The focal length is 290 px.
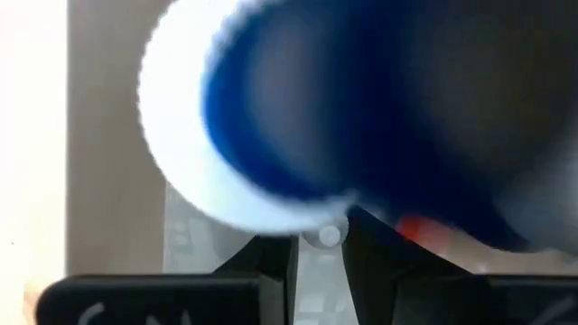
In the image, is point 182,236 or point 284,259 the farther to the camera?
point 182,236

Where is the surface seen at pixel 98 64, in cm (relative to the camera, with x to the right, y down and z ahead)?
(-6.8, -3.6, 10.4)

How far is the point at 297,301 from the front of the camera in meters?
0.13

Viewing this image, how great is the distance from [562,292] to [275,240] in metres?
0.05

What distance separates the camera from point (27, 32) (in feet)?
0.33

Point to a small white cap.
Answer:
(327, 236)

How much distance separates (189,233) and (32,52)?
0.278 feet

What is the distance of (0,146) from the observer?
105 mm

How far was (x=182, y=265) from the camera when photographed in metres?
0.12

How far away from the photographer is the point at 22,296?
11.5 cm

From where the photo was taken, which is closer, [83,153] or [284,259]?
[284,259]

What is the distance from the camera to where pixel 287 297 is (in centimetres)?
6.6

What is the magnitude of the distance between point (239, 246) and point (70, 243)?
0.07 meters

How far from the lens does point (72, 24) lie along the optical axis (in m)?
0.10

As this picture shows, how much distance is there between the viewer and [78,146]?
0.354 ft

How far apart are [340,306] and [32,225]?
12.8 centimetres

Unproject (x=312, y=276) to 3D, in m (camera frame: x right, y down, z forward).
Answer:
(0.009, 0.048, 0.125)
